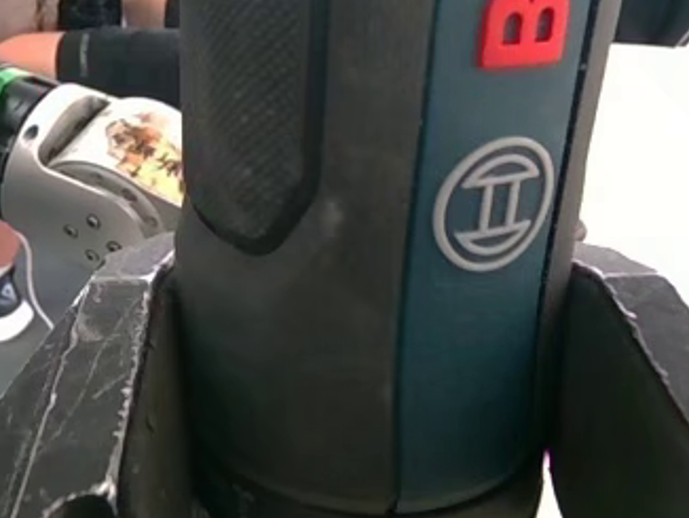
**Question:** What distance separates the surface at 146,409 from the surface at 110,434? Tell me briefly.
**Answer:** My estimate is 0.6 centimetres.

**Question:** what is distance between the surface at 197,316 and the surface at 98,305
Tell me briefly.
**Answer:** Straight line: 0.9 centimetres.

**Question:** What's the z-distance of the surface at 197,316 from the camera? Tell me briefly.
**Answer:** Depth: 7.5 centimetres.

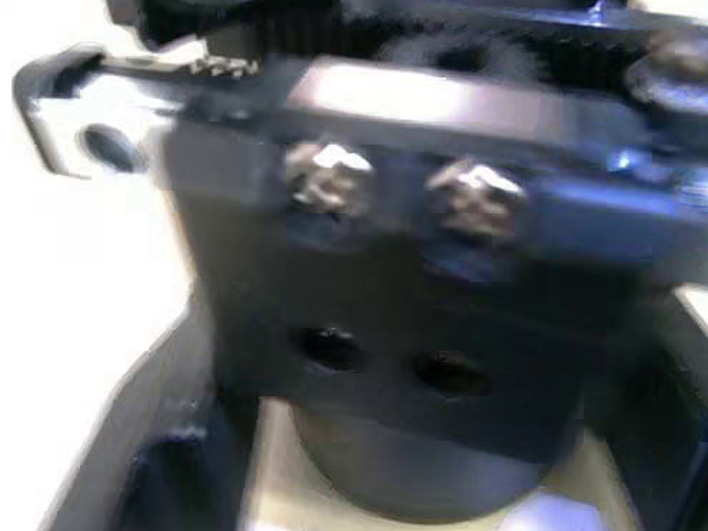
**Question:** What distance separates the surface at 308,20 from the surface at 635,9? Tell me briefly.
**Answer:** My estimate is 4.0 centimetres.

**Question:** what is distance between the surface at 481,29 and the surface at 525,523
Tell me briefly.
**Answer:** Straight line: 6.9 centimetres.

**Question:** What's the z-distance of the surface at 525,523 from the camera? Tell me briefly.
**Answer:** Depth: 8.3 centimetres.

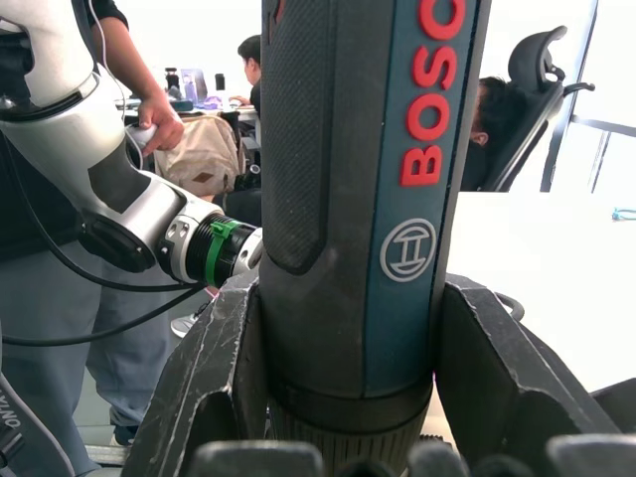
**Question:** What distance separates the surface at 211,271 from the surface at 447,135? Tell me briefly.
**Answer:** My estimate is 25.3 centimetres.

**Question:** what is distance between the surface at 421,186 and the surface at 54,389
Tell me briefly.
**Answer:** Straight line: 66.0 centimetres.

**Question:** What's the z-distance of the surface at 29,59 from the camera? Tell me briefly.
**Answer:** Depth: 20.8 centimetres.

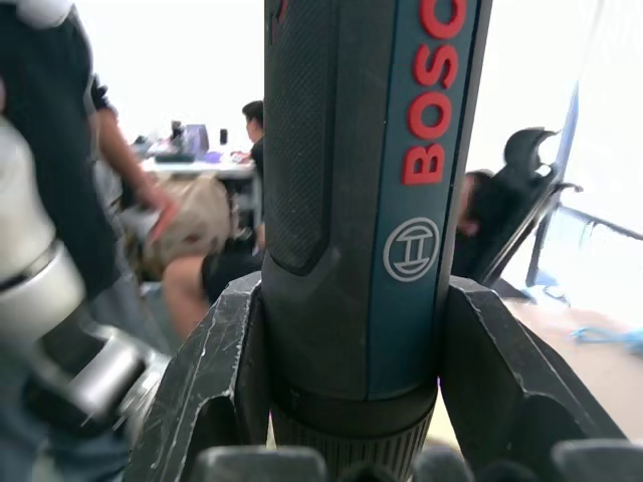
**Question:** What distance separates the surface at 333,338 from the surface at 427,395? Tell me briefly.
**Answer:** My estimate is 2.8 centimetres.

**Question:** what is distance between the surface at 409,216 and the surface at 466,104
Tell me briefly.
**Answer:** Straight line: 1.9 centimetres.

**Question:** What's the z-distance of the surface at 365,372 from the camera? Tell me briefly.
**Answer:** Depth: 7.1 centimetres.

